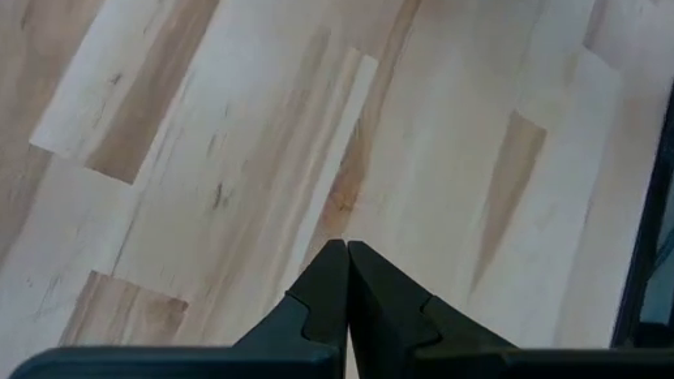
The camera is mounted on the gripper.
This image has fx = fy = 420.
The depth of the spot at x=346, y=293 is 0.076 metres.
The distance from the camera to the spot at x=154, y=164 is 0.186 metres.
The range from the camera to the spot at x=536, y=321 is 0.269 metres.
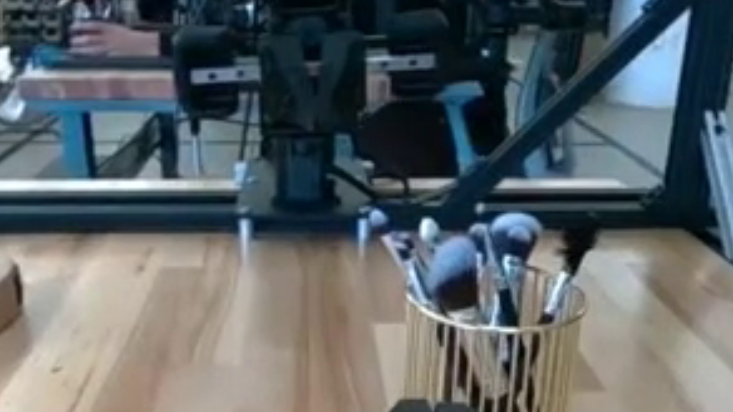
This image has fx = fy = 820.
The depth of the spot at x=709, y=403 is 0.461 metres.
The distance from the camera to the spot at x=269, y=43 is 0.569 metres.
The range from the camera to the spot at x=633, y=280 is 0.648 metres.
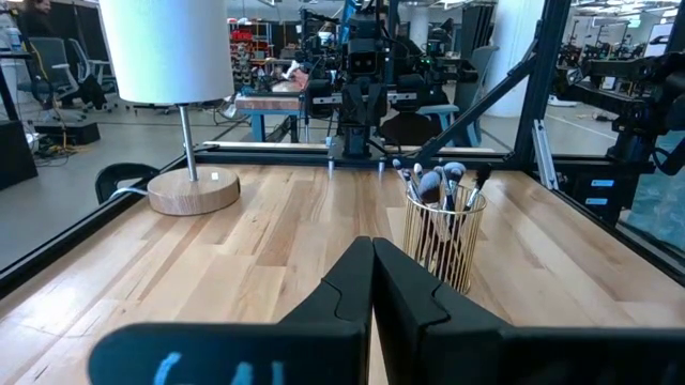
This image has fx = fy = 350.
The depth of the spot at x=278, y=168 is 0.738 metres.
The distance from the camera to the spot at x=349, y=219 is 0.524 metres.
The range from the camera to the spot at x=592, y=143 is 3.589 metres.
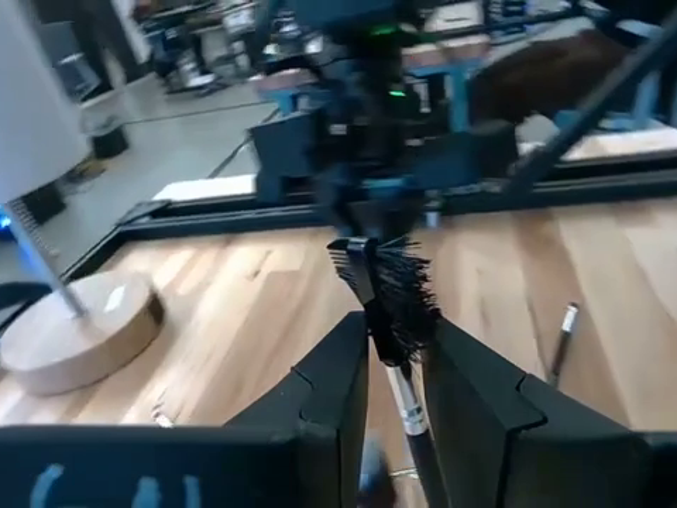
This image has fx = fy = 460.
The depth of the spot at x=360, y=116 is 0.270 metres.
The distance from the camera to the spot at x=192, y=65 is 5.170 metres.
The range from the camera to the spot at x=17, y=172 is 0.321 metres.
